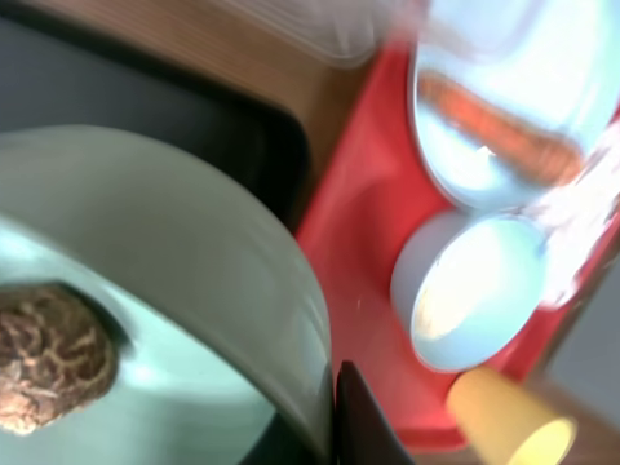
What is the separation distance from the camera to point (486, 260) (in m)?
0.306

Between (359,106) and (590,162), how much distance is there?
0.633ft

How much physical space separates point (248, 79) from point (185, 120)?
0.125 feet

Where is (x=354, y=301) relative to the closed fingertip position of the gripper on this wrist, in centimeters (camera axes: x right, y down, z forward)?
(2.8, 1.5, 20.2)

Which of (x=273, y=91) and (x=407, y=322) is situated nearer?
(x=273, y=91)

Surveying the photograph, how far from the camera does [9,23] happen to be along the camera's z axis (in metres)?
0.172

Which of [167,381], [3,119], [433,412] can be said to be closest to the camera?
[167,381]

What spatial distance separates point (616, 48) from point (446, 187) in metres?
0.159

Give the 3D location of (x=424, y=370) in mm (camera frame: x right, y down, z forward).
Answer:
(100, 120, 358)

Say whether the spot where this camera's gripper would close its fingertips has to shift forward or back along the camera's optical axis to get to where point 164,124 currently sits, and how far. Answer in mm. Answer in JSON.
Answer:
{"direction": "forward", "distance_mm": 112}

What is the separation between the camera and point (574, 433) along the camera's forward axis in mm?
532

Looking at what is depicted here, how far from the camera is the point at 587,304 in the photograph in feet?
1.399

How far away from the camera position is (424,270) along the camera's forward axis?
0.259m

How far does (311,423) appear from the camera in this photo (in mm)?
65

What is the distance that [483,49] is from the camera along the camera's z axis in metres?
0.254

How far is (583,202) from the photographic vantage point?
30.6 centimetres

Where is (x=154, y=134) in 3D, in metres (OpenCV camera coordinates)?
(-0.075, -0.047, 0.207)

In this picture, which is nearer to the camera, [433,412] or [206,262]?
[206,262]

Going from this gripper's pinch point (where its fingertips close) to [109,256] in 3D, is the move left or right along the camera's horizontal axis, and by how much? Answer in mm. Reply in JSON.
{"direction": "left", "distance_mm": 32}

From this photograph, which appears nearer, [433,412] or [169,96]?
[169,96]

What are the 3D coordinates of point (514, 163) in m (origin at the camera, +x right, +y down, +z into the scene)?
(0.137, -0.046, 0.273)

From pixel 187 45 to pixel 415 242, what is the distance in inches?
7.19

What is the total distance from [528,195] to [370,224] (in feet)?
0.408

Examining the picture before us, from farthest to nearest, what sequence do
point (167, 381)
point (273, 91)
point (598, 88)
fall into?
point (598, 88) → point (273, 91) → point (167, 381)

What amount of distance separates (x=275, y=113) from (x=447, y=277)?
6.74 inches

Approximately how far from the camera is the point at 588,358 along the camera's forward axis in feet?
1.355

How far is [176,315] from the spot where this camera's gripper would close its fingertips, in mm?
48
